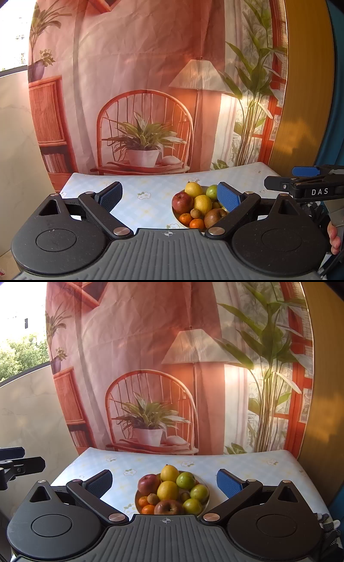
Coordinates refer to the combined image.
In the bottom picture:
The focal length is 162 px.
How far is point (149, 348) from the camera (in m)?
0.528
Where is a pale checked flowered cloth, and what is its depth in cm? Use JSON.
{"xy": [133, 465], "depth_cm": 57.8}
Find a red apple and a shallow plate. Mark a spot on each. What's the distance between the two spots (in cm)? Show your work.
Red apple: at (149, 484), depth ~ 39.6 cm
Shallow plate: at (203, 481), depth ~ 41.9 cm
Difference across the image ~ 14.5 cm
Depth difference = 41.9 - 39.6 = 2.3 cm
Distance = sqrt(difference across the image**2 + depth difference**2) = sqrt(14.5**2 + 2.3**2) = 14.7 cm
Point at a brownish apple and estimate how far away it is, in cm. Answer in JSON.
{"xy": [169, 507], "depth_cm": 31.9}
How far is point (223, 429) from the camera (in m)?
0.619
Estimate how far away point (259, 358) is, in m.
0.452
